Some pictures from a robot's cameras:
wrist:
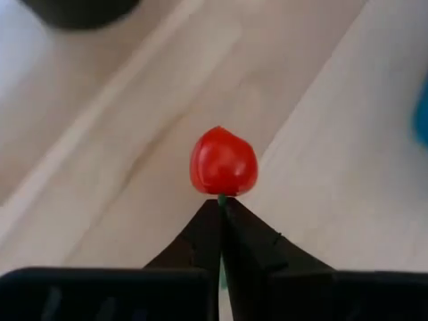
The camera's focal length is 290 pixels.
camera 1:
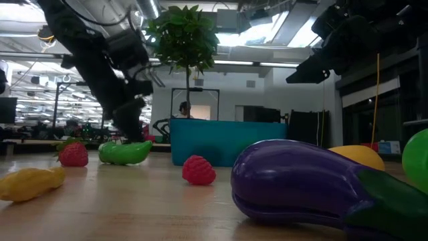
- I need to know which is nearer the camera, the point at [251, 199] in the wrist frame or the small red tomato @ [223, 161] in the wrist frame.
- That would be the small red tomato @ [223, 161] in the wrist frame.
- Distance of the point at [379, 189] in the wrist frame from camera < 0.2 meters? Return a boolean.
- true
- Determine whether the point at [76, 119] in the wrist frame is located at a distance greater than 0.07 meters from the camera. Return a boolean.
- true
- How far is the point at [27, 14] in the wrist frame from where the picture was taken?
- About 0.17 meters.
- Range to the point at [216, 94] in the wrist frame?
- The point at [216, 94] in the wrist frame sits about 0.15 meters away.
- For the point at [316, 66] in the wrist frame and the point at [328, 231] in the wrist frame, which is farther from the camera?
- It's the point at [316, 66] in the wrist frame.
